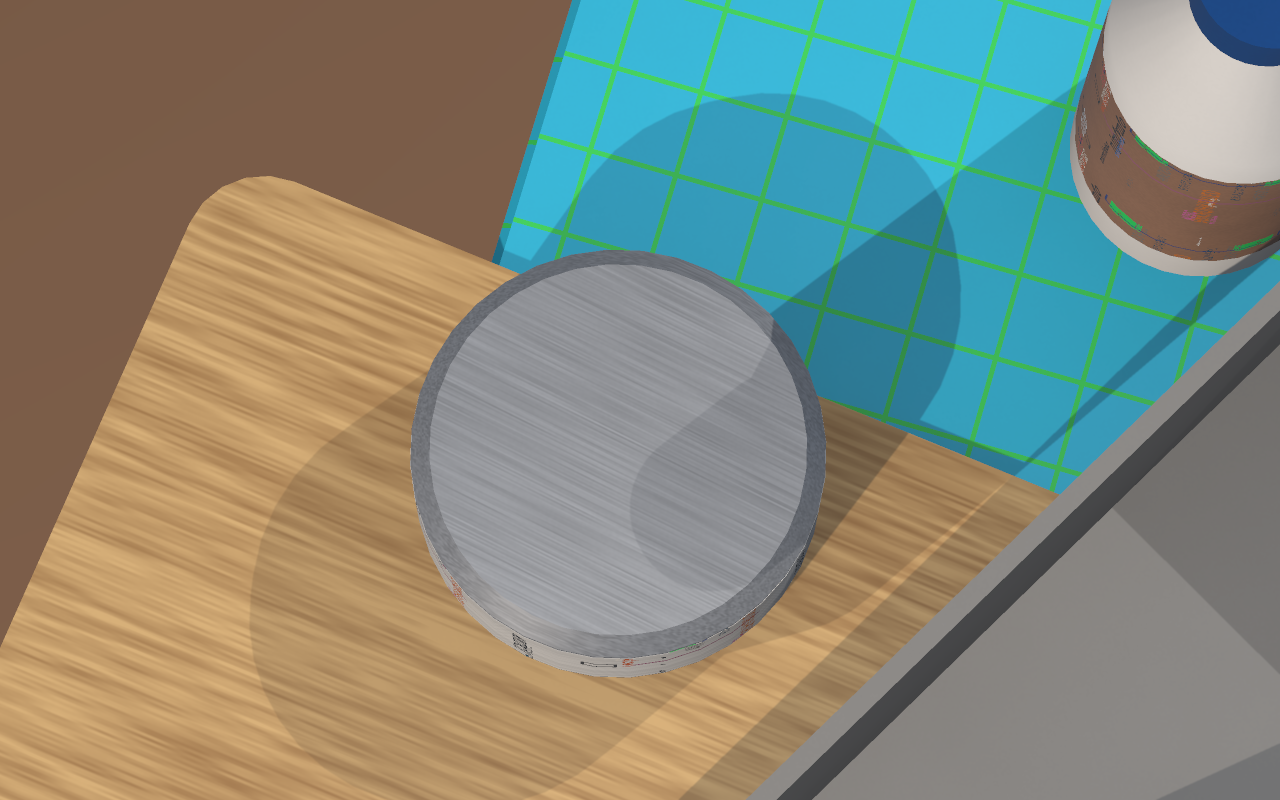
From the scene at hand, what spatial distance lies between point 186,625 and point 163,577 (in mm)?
11

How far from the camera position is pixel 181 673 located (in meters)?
1.14

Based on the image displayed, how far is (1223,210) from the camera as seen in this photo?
1.10 m

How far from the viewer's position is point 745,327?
1118 millimetres

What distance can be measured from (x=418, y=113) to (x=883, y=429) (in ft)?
2.80

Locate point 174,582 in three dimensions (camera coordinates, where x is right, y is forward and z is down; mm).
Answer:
(-97, 1142, 38)

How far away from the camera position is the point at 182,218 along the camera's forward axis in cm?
197.7

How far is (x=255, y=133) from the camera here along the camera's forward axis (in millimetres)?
1983

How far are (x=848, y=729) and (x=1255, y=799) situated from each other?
4.45 inches

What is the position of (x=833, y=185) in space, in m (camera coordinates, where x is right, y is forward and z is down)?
(0.041, 1.163, -0.046)

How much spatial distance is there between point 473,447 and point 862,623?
93 millimetres

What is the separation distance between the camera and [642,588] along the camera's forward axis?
3.632 ft

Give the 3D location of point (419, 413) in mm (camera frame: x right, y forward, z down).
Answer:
(-45, 1117, 3)

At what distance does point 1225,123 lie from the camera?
105.6cm

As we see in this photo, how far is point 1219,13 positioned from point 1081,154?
118 mm

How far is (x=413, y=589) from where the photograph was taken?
114.2cm

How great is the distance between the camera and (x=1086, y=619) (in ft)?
3.73

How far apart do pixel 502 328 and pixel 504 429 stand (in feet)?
0.07
